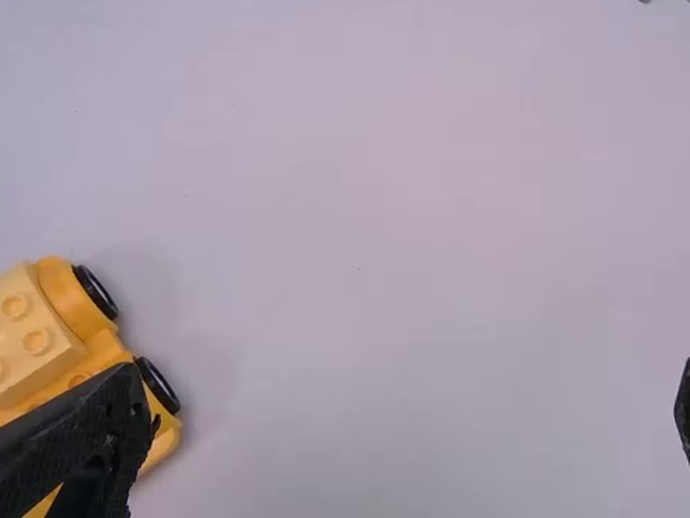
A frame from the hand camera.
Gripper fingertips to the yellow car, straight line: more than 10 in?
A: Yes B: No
B
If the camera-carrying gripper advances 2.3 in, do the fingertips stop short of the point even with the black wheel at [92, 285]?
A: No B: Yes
B
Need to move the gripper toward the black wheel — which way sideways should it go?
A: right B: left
B
